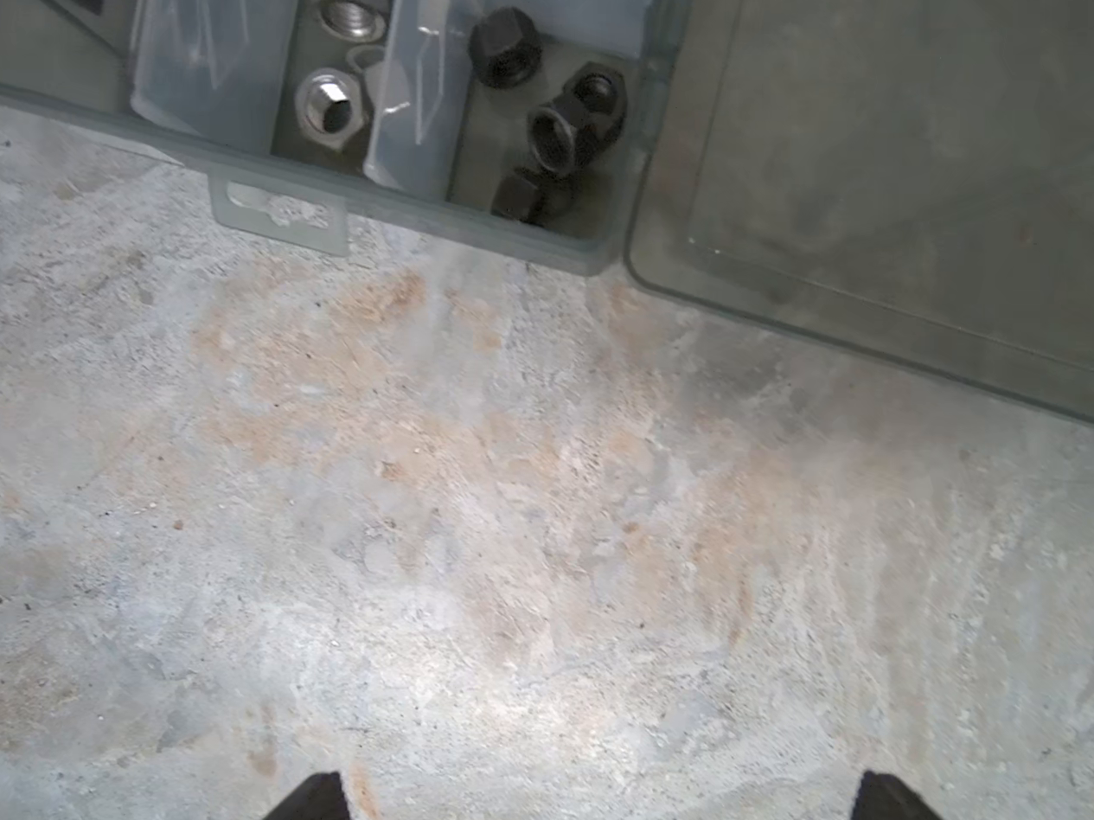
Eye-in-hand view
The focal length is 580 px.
Carrying the stored silver nut at pixel 334,117 to the lid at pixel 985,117 means a horizontal move to the right in the frame.
In the frame, the dark nut at pixel 507,48 relative to the stored silver nut at pixel 334,117 is on the right.
